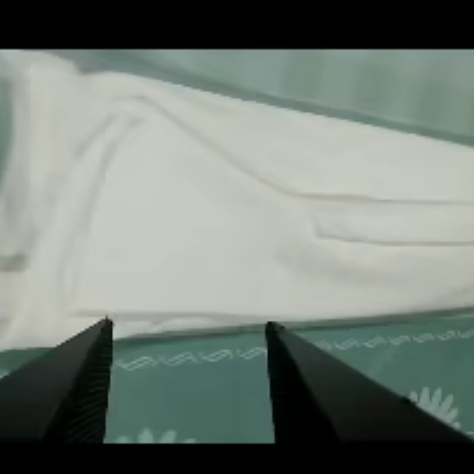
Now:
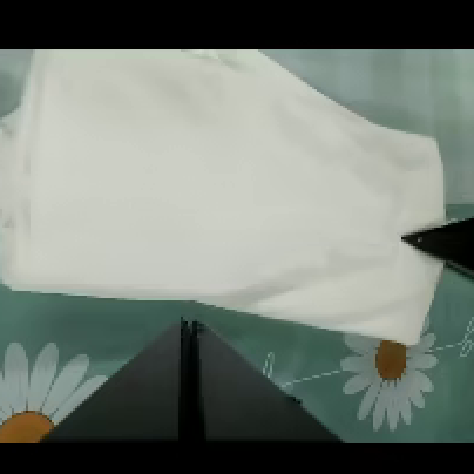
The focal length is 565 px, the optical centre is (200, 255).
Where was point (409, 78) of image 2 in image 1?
out of view
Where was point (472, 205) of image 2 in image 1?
out of view
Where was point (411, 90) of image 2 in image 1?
out of view
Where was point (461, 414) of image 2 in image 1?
out of view
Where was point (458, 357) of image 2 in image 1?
out of view
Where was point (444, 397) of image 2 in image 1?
out of view
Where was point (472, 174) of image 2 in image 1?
out of view
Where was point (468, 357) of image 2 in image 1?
out of view
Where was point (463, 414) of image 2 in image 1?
out of view
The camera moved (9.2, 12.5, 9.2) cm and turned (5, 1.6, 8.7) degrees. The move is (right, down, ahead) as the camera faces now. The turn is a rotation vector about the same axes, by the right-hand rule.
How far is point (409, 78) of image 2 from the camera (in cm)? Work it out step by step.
In image 1: out of view, so can't triangulate
Depth by eye ≈ 50.6 cm
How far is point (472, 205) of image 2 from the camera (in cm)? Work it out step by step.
In image 1: out of view, so can't triangulate
Depth by eye ≈ 54.6 cm
